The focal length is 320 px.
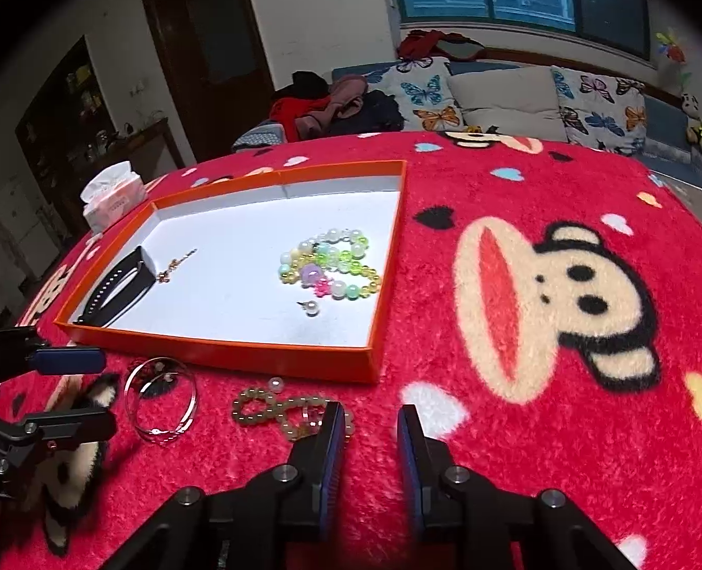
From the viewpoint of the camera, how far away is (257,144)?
1233 millimetres

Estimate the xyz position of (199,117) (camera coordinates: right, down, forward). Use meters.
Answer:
(-1.224, -1.394, 2.133)

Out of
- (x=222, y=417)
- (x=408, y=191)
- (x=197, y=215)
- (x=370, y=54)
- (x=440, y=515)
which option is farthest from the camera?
(x=370, y=54)

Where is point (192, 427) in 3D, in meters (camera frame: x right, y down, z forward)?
(-0.087, 0.074, 0.144)

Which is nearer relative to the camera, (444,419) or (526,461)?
(526,461)

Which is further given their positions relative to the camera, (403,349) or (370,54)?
(370,54)

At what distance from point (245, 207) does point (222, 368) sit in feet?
0.619

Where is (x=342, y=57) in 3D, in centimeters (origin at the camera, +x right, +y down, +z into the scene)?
(-7.0, -141.6, 161.0)

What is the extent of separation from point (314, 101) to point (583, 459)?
1600 mm

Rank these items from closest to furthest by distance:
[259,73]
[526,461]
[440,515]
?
1. [440,515]
2. [526,461]
3. [259,73]

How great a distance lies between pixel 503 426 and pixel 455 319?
0.211 ft

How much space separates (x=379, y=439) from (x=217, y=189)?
29.2 cm

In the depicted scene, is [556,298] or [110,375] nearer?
[556,298]

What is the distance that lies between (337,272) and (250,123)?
2.445 m

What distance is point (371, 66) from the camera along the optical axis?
59.62 inches

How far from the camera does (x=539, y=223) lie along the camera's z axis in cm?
20.9

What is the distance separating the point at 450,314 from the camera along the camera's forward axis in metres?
0.168

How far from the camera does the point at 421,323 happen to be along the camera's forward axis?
168 millimetres

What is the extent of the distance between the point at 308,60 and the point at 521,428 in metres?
2.168

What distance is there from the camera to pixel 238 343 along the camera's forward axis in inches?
5.52

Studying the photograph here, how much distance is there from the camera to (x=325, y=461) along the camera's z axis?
0.081m

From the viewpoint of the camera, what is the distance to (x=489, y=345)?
5.83 inches

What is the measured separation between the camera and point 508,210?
0.227 meters
